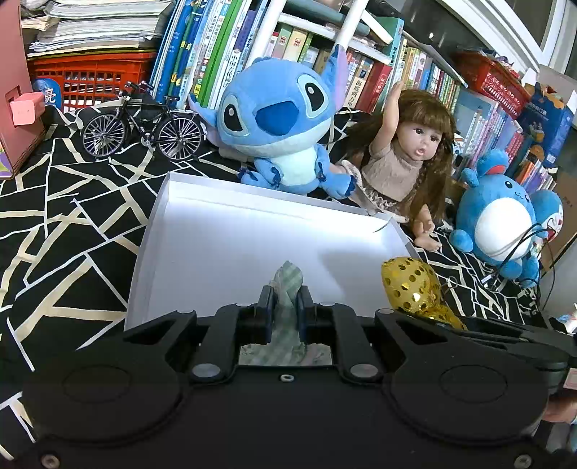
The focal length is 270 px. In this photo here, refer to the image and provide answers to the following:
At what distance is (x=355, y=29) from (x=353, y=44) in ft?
0.106

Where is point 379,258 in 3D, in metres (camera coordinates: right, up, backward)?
(0.116, -0.038, -0.322)

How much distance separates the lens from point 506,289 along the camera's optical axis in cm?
41.0

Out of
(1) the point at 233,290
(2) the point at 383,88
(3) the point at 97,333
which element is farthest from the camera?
(2) the point at 383,88

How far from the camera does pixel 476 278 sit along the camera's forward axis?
0.388 metres

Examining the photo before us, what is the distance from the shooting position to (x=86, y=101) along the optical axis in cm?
27.9

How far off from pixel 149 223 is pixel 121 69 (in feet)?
0.810

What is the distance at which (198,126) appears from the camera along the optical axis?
338 mm

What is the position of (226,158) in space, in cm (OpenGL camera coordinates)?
(-9.0, 10.5, -38.9)

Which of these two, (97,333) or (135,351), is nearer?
(135,351)

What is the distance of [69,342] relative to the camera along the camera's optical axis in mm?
126

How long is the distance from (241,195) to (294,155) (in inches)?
3.48

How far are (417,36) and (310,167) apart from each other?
363mm

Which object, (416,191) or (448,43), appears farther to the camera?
(448,43)

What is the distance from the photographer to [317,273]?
10.37 inches

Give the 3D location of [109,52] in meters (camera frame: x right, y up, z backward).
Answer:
(-0.228, 0.225, -0.233)

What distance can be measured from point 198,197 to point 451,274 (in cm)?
38.7

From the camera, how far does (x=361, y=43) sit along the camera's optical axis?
342 mm

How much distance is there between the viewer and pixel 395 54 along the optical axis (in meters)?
0.377

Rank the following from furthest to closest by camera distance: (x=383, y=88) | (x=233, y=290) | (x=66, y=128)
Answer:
(x=383, y=88) → (x=66, y=128) → (x=233, y=290)

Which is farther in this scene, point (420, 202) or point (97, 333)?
point (420, 202)

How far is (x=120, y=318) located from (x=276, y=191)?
0.677 feet

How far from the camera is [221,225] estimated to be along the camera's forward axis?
270mm
